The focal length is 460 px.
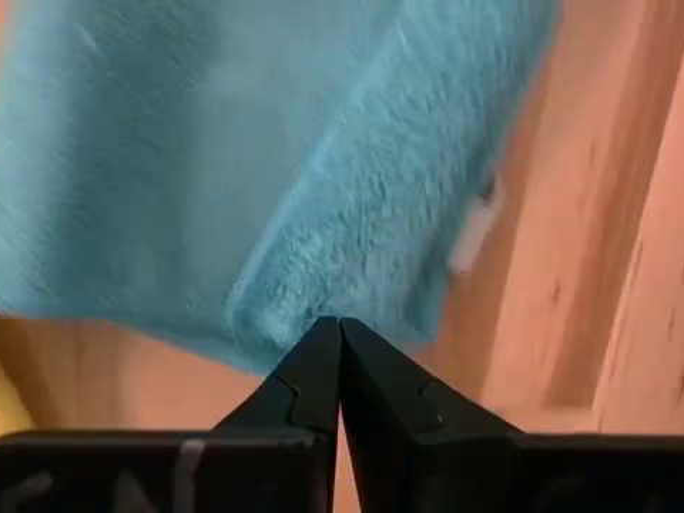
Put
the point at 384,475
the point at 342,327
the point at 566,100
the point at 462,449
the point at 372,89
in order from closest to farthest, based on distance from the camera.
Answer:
the point at 462,449 → the point at 384,475 → the point at 342,327 → the point at 372,89 → the point at 566,100

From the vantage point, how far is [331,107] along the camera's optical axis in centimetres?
12.5

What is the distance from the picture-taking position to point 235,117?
0.119 m

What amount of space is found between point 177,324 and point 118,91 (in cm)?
6.0

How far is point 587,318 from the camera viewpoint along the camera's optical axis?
0.164 m

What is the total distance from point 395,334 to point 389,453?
0.232 ft

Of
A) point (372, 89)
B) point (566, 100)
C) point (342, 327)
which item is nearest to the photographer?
point (342, 327)

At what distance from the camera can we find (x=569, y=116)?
145 millimetres

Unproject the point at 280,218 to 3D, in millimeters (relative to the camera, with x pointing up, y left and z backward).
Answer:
(10, 17, -124)

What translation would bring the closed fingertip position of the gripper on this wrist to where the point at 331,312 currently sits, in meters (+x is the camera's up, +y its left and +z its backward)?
(0.005, 0.004, -0.013)

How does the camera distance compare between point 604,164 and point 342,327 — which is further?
point 604,164

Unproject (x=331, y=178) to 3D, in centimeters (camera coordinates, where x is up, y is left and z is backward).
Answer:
(2.0, 0.3, -12.0)

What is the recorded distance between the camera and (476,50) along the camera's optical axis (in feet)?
0.390

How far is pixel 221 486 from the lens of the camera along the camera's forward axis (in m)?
0.034

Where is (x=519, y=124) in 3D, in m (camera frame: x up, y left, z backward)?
(0.039, -0.052, -0.141)

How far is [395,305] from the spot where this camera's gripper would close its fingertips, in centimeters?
2.6

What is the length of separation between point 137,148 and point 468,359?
4.61 inches

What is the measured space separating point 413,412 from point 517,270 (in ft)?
0.329

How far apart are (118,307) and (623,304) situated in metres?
0.164

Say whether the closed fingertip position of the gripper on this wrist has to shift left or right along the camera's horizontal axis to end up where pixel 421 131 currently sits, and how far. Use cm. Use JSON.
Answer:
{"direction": "right", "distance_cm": 1.9}

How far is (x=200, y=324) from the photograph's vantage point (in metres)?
0.123

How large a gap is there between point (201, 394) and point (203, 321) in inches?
0.90

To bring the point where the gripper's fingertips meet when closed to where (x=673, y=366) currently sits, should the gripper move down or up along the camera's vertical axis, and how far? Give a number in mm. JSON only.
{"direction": "down", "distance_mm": 22}

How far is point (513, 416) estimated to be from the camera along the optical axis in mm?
162

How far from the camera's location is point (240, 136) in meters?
0.121

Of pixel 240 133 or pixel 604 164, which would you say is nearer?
pixel 240 133
